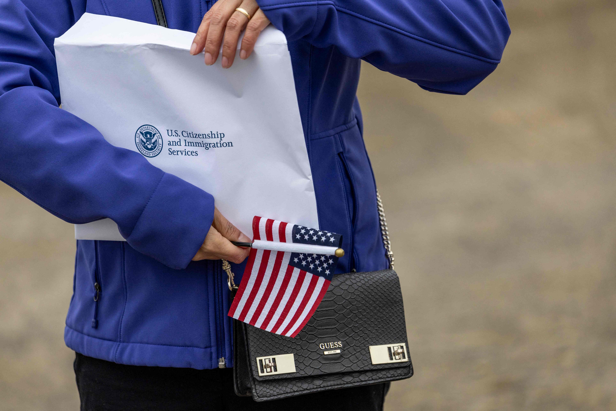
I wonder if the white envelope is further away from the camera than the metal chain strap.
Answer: no
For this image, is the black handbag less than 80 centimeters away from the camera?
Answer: no
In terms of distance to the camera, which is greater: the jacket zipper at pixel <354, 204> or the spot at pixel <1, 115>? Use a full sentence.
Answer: Between the jacket zipper at pixel <354, 204> and the spot at pixel <1, 115>, the object deeper in the scene is the jacket zipper at pixel <354, 204>.
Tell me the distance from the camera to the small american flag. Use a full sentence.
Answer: The small american flag lies at roughly 102.5 centimeters from the camera.
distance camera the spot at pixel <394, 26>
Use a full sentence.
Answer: In this image, the depth of the spot at pixel <394, 26> is roughly 99.3 centimeters.
